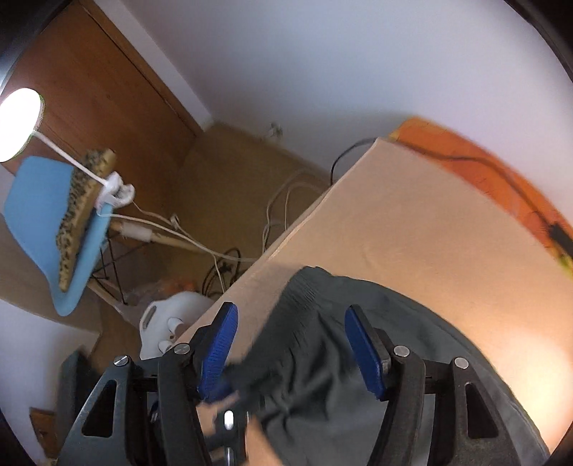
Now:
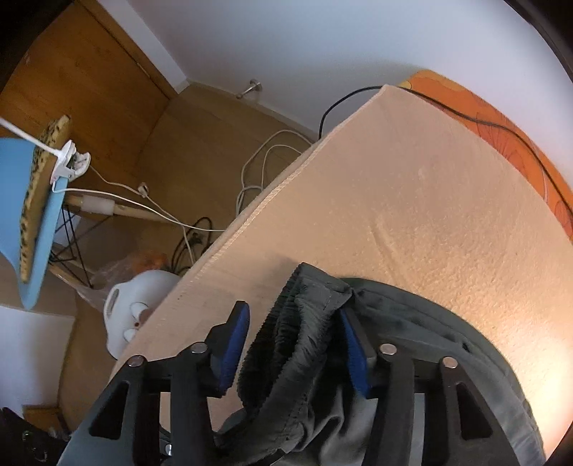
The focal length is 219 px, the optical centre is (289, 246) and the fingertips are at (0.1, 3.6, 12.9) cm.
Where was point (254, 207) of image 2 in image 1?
[280, 241]
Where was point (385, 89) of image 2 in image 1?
[377, 142]
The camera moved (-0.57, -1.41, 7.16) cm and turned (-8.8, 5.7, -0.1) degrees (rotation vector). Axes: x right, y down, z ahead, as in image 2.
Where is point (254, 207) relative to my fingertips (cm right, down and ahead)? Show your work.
Same point in image 1: (280, 241)
Lens distortion: small
Without the rotation = (280, 241) rotated by (8.8, -5.7, 0.1) degrees = (258, 207)
Disparity in x = 258 - 254 = 4 px, too small to triangulate
Depth ≈ 15.4 cm
Right of the camera = (x - centre x) * depth / focal length = (254 - 289) * 15.4 / 219 = -2.5 cm
Down from the camera = (y - centre y) * depth / focal length = (207 - 246) * 15.4 / 219 = -2.7 cm
Offset = (right, down, depth) - fingertips = (-2.5, -2.7, 15.4) - (0.1, 3.6, 12.9) = (-2.6, -6.3, 2.5) cm
Would closing now pinch that exact spot? no
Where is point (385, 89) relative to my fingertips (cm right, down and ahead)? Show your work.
Same point in image 1: (377, 142)
Lens distortion: too large to triangulate
Depth ≈ 15.7 cm
Right of the camera ≈ 9.3 cm
Down from the camera ≈ -15.2 cm
Offset = (right, down, depth) - fingertips = (9.3, -15.2, 15.7) - (0.1, 3.6, 12.9) = (9.2, -18.8, 2.8) cm
Would closing now pinch that exact spot? no
